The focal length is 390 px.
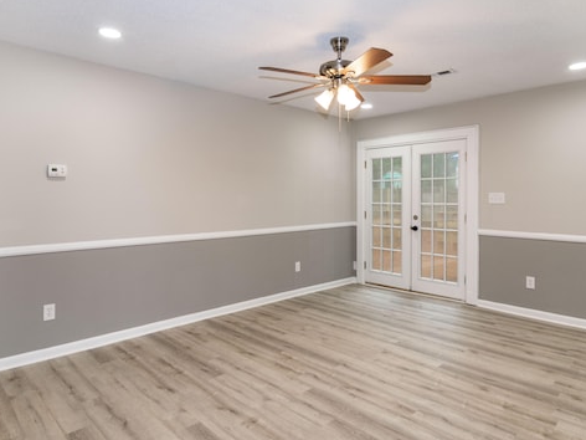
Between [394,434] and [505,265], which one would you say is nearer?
[394,434]

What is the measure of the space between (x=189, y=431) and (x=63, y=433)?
70 centimetres

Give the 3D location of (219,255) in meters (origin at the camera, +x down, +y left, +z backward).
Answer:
(0.39, 0.82, -4.38)

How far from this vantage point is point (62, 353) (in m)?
3.28

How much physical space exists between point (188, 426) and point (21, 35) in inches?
116

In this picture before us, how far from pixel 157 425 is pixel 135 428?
0.11m

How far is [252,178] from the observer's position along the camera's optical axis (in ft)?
15.4

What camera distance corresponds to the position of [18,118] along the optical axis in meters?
3.05

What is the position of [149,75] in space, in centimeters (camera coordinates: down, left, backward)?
(-139, 137, -377)

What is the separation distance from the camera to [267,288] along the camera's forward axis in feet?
16.0

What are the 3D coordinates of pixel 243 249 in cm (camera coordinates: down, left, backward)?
(34, 58, -462)

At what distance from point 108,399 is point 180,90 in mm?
2872

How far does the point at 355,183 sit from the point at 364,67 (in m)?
3.42

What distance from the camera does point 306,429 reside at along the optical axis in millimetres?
2252

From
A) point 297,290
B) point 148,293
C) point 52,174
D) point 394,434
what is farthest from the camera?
point 297,290

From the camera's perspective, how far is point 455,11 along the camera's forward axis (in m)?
2.47

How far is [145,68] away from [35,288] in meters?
2.11

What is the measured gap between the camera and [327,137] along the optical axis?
18.4 ft

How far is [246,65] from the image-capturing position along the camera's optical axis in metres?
3.50

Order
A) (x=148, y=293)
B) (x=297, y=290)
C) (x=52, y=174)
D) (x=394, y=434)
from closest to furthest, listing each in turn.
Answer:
(x=394, y=434) < (x=52, y=174) < (x=148, y=293) < (x=297, y=290)

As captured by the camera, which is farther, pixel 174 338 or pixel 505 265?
pixel 505 265

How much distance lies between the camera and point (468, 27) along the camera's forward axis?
271 centimetres

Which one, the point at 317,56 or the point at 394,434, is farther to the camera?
the point at 317,56
